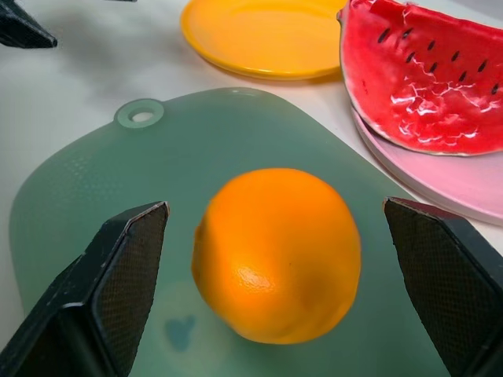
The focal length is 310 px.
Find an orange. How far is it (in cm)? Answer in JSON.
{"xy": [277, 255], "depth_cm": 10.0}
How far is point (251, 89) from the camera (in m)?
0.262
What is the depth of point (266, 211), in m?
0.109
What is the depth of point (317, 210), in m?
0.110
